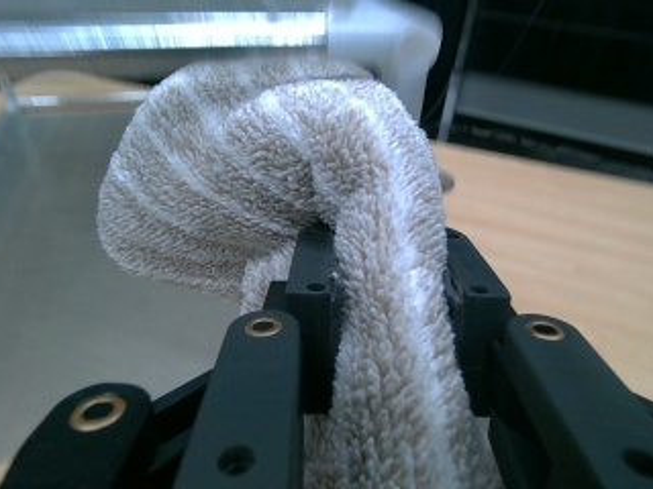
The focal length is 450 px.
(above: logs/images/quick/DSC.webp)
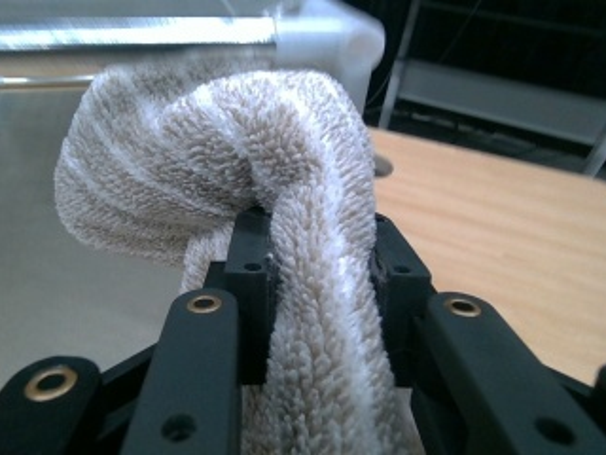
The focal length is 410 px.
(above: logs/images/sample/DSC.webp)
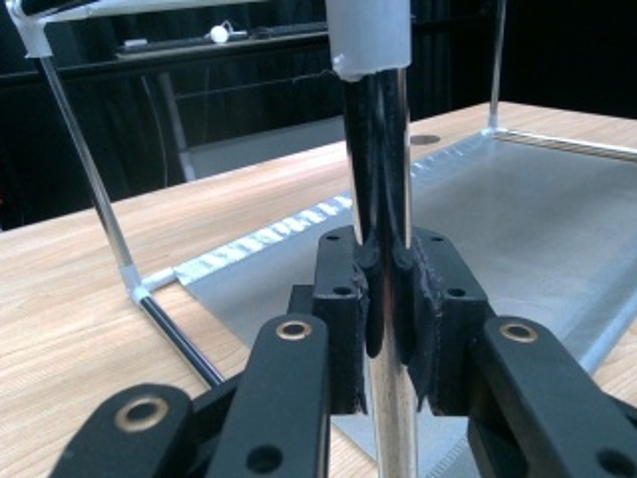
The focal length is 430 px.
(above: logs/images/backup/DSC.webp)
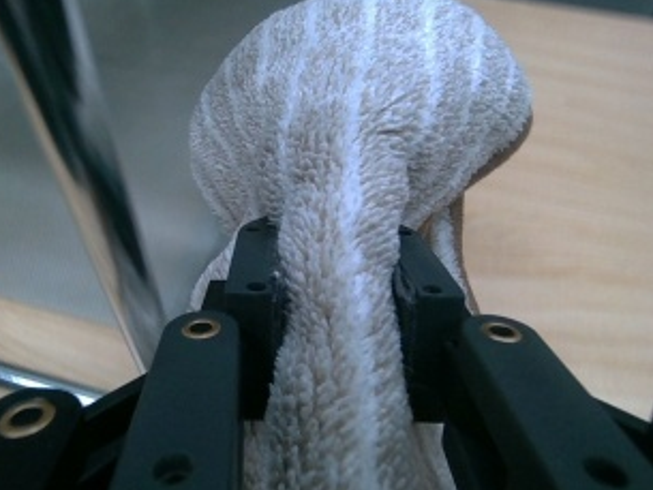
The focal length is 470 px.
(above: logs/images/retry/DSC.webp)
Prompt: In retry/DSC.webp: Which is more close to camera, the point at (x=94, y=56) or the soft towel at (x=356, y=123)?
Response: the soft towel at (x=356, y=123)

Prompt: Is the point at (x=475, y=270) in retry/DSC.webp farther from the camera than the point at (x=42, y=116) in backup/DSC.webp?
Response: no

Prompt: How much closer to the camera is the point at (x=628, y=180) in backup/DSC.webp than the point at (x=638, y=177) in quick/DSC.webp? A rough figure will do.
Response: 107 cm

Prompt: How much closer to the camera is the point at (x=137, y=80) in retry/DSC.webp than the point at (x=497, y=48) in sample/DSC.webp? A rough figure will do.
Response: 126 cm

